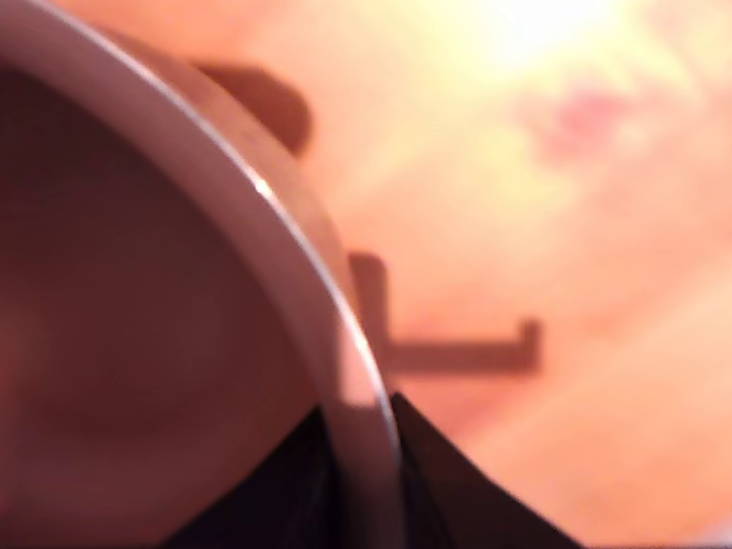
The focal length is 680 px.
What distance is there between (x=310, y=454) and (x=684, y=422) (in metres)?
0.162

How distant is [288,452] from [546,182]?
0.391 ft

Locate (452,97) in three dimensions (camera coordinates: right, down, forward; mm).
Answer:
(23, -47, 182)

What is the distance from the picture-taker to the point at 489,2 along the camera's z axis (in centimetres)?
17.4

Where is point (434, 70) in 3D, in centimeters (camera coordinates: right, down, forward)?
(1.8, -5.4, 17.9)

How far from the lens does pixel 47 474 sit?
18.2 centimetres

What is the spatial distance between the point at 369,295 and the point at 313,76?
0.214 feet

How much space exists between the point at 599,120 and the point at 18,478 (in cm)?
18.2

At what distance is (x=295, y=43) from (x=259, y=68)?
1.2 cm

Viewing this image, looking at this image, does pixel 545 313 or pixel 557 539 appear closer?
pixel 557 539

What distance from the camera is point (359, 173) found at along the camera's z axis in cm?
18.9

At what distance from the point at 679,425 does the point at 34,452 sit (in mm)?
193

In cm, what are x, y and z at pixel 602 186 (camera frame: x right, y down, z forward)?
(6.5, -2.4, 19.3)

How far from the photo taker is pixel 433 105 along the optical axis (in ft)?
0.598

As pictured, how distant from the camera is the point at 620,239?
0.199 meters

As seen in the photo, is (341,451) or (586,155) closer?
(341,451)

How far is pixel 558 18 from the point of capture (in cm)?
17.6

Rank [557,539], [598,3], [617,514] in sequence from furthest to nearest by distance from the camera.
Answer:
1. [617,514]
2. [598,3]
3. [557,539]

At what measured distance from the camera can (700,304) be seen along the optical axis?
0.208 meters

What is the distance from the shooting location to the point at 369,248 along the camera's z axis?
0.197m

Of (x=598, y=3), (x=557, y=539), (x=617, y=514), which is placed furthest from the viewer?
(x=617, y=514)

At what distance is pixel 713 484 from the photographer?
0.232 meters

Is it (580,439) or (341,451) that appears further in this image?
(580,439)
